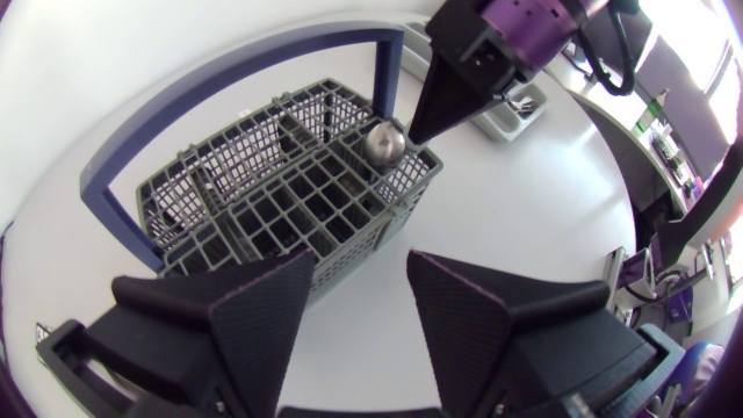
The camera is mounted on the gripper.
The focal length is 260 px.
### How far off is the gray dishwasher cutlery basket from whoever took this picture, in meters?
0.186

